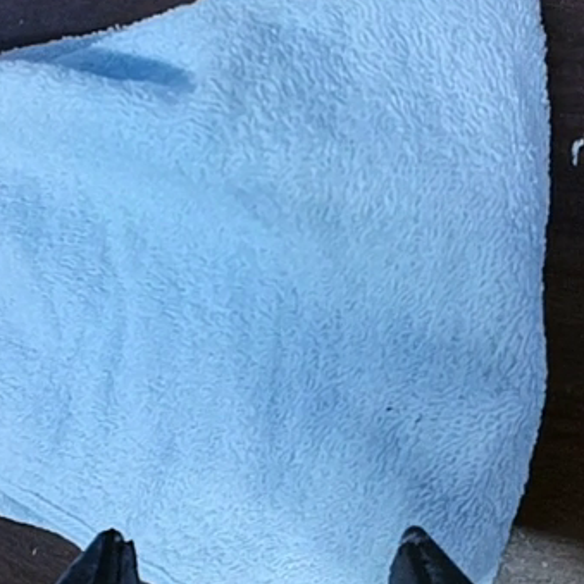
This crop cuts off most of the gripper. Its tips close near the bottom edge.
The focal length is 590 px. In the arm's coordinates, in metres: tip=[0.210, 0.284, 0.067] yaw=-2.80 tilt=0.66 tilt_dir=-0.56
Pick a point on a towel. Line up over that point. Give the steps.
Towel: pixel (183, 279)
Going straight down, the gripper lands at: (332, 495)
Gap right in the image ≈ -0.039 m
Gap up in the image ≈ 0.051 m
Image right, in the arm's axes = (cos(yaw), sin(yaw)) = (cos(-2.80), sin(-2.80)) = (-0.942, -0.335)
Image up, in the arm's axes = (-sin(yaw), cos(yaw)) = (0.335, -0.942)
Move = gap right × image right + gap up × image up = -0.039 × (-0.942, -0.335) + 0.051 × (0.335, -0.942) = (0.054, -0.035) m
Goal = tip + move = (0.210, 0.284) + (0.054, -0.035) = (0.264, 0.249) m
Length of the move = √(0.054² + (-0.035)²) = 0.064 m
Lined up before the move (within 0.02 m)? 0.064 ≥ 0.02, so no
